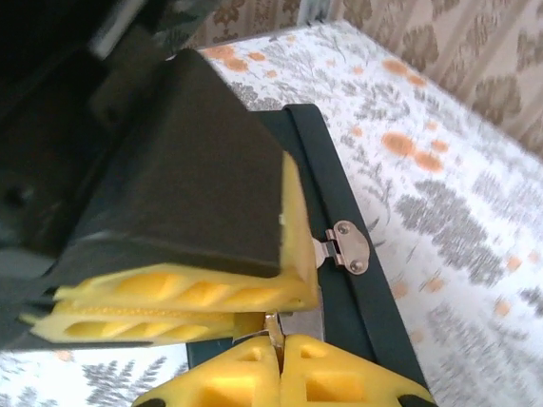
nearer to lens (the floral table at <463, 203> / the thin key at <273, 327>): thin key
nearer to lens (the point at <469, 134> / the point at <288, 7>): point at <469, 134>
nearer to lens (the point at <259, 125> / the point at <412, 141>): point at <259, 125>
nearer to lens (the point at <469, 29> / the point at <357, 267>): point at <357, 267>
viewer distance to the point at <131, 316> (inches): 2.9
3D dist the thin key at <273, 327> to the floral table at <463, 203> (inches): 14.7
